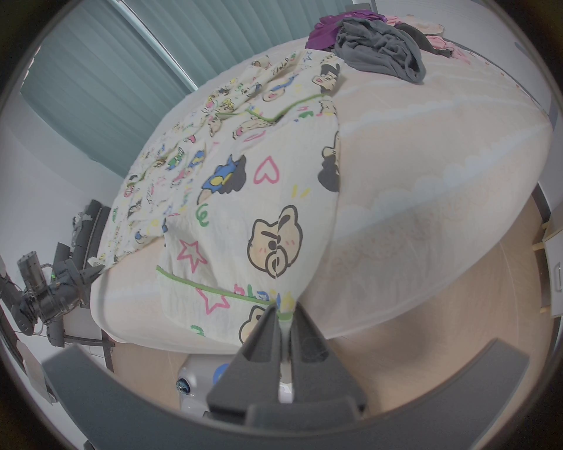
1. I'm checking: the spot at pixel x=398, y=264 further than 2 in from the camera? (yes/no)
Yes
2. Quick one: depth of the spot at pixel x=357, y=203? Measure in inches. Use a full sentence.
The spot at pixel x=357, y=203 has a depth from the camera of 3.1 in.
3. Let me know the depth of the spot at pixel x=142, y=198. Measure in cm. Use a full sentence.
From the viewpoint of this photo, the spot at pixel x=142, y=198 is 21.8 cm away.
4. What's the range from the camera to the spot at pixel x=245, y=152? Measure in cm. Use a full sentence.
The distance between the lens and the spot at pixel x=245, y=152 is 12.2 cm.
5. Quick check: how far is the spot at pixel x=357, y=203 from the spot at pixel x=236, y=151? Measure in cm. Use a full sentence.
From the spot at pixel x=357, y=203 to the spot at pixel x=236, y=151 it is 11.2 cm.
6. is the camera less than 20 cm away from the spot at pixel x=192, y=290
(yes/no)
Yes
